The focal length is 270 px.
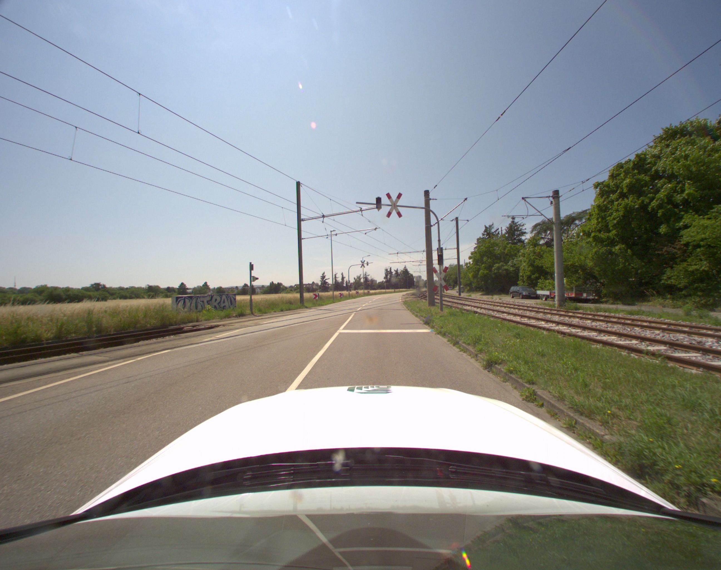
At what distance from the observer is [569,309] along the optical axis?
1566 cm

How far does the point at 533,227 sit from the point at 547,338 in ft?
199

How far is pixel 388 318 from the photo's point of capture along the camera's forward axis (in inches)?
517

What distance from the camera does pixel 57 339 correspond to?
9137 mm

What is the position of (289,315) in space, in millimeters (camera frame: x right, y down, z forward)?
(-4427, 1859, 15752)

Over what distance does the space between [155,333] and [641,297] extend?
28702 mm

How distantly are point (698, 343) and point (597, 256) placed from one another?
18.4 metres

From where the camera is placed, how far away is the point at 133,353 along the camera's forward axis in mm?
6443

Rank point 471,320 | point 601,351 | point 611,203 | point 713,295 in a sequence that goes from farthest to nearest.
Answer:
point 611,203 > point 713,295 > point 471,320 > point 601,351

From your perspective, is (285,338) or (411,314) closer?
(285,338)

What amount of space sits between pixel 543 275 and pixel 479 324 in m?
31.1

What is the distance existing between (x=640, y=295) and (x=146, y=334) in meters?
29.6

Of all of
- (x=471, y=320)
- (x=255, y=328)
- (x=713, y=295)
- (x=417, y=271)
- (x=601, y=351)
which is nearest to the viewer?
(x=601, y=351)

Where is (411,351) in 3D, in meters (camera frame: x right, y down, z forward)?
(1.10, 1.58, 6.40)

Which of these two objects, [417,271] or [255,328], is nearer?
[255,328]

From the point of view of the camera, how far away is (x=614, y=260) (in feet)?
63.6

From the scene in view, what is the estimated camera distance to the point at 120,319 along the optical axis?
35.9 ft

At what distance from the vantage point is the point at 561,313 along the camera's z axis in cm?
1447

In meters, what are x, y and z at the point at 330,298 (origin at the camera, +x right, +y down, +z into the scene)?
(-4.52, 1.89, 34.23)

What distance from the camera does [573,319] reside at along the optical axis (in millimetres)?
11480

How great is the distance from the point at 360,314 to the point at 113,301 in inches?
432

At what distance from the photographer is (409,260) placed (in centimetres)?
4491

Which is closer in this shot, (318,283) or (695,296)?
(695,296)
